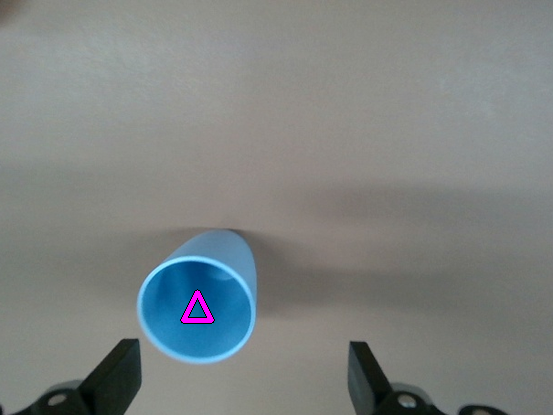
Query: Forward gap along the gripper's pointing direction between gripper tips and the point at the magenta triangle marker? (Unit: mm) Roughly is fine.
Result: 133 millimeters along the approach axis.
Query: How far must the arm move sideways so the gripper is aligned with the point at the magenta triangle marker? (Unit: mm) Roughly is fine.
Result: That's 50 millimeters to the left.
